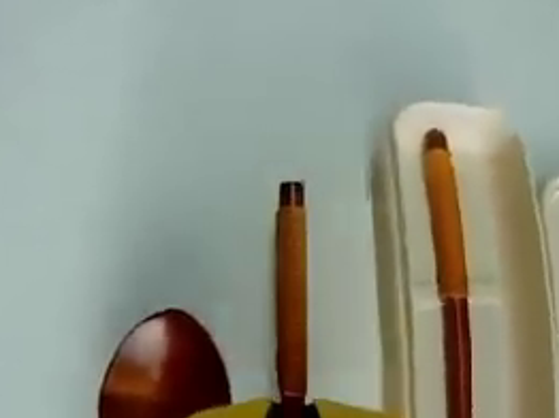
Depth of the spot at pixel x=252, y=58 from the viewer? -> 6.8 inches
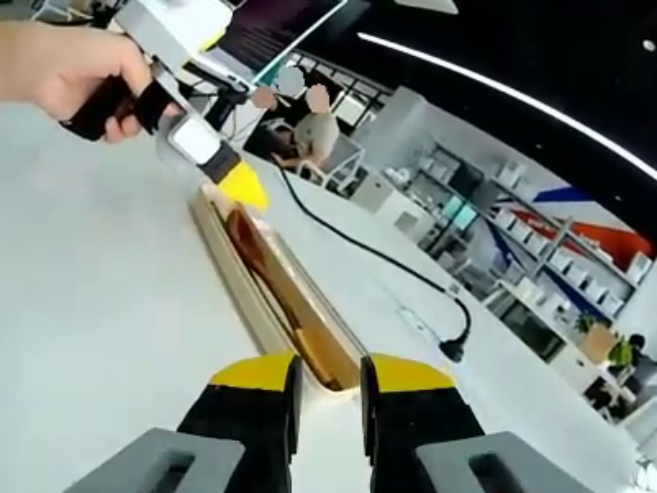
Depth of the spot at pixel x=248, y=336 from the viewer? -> 8.9 inches
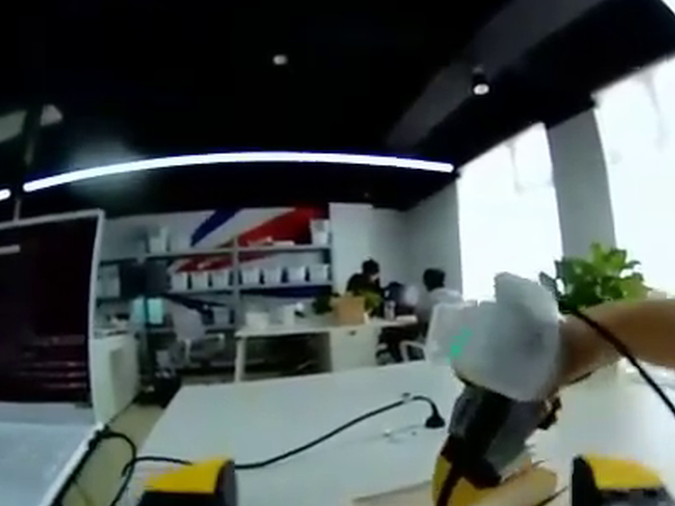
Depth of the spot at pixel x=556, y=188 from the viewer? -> 109.0 inches
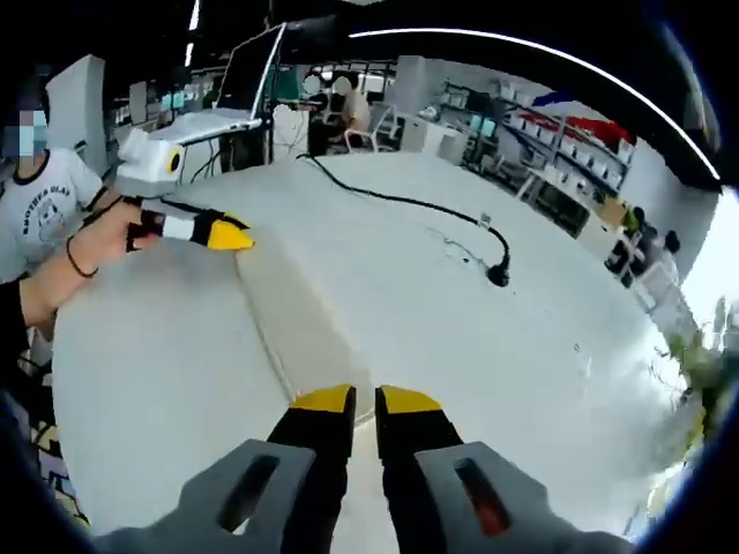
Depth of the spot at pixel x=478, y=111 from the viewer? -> 106.0 inches
